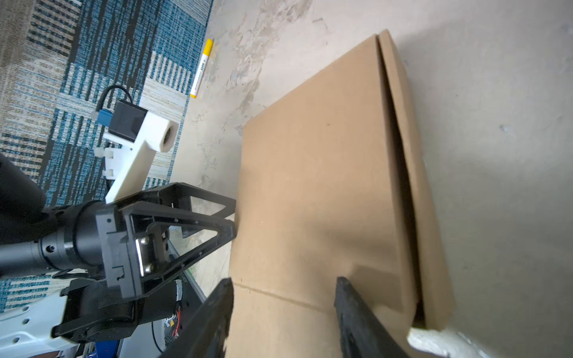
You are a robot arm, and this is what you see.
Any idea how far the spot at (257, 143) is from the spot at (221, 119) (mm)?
228 mm

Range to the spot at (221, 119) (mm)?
395 mm

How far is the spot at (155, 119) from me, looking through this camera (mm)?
191 mm

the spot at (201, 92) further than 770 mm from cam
no

